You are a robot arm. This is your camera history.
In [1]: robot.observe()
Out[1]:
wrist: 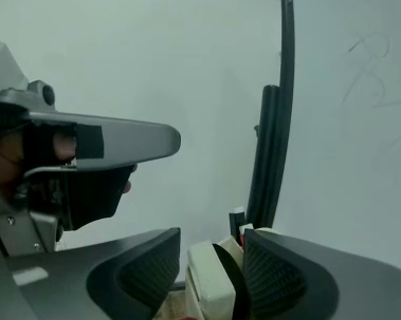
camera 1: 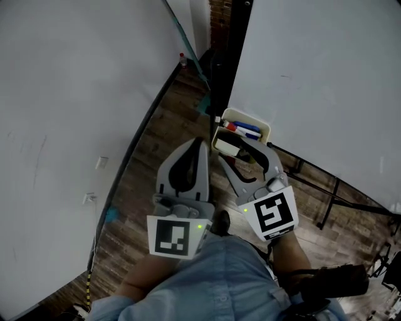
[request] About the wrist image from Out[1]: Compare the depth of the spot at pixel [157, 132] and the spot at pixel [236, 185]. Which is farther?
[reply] the spot at pixel [236, 185]
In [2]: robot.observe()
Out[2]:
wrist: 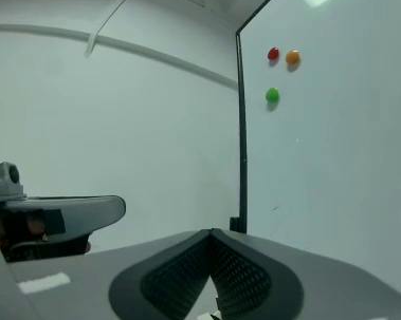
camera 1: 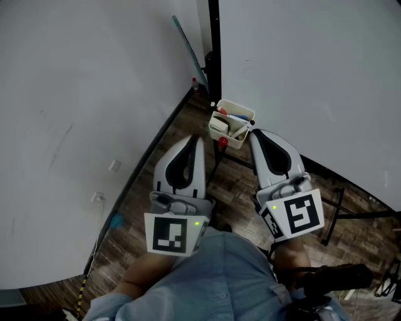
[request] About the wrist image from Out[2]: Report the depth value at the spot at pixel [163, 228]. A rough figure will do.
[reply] 79 centimeters
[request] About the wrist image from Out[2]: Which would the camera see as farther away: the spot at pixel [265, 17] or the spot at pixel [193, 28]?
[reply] the spot at pixel [193, 28]
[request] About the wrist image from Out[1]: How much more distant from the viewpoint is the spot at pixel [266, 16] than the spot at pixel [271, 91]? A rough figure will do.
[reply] 55 centimeters
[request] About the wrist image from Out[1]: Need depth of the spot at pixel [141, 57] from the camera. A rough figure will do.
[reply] 64 centimeters
